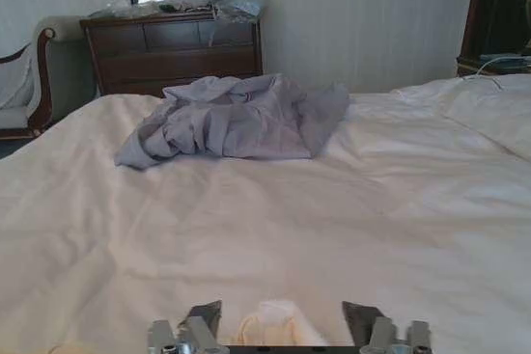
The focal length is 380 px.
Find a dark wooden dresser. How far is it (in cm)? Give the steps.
Position in the image: (147, 54)
Edge pixels: (92, 60), (260, 47)
Size in pixels = √((260 − 92)² + (60 − 47)²) = 169 px
Real size ≈ 113.2 cm
Distance from the camera = focal length × real size / size in pixels = 380 × 113.2 / 169 = 254.5 cm
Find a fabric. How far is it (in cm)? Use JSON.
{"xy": [261, 117], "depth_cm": 77.4}
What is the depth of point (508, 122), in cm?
74.6
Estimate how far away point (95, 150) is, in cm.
82.5
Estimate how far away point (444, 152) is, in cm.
70.2
